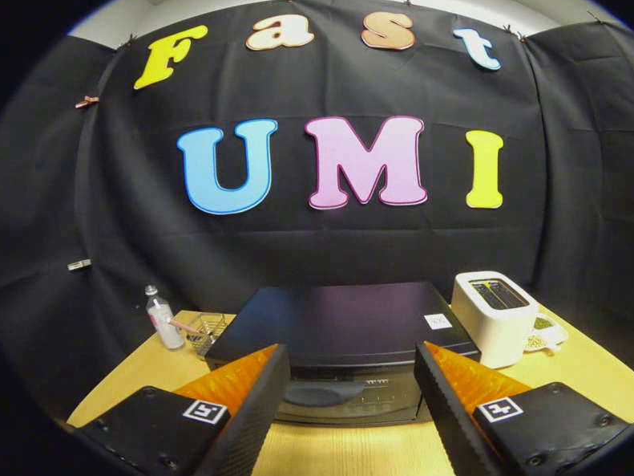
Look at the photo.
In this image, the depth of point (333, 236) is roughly 29.3 inches.
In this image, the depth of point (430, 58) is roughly 25.1 inches.
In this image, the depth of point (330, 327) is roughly 12.4 inches.
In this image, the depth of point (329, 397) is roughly 8.9 inches.
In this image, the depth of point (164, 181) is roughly 27.5 inches.
